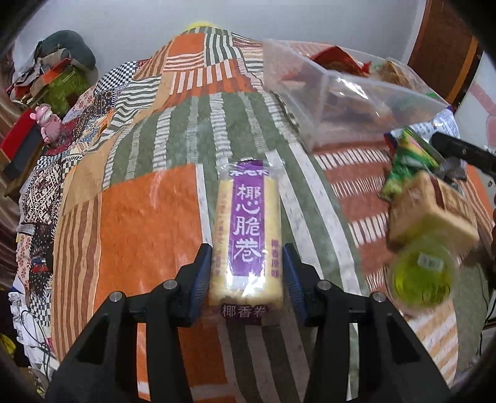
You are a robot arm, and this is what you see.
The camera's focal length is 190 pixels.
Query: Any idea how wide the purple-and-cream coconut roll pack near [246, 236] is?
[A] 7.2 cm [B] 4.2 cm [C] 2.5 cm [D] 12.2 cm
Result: [B]
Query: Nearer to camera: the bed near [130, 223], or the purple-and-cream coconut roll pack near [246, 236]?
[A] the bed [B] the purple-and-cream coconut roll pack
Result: [B]
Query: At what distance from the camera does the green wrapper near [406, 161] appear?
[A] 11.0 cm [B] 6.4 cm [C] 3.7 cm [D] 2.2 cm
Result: [A]
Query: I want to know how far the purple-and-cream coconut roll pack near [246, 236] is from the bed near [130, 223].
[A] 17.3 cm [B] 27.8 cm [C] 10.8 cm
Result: [C]
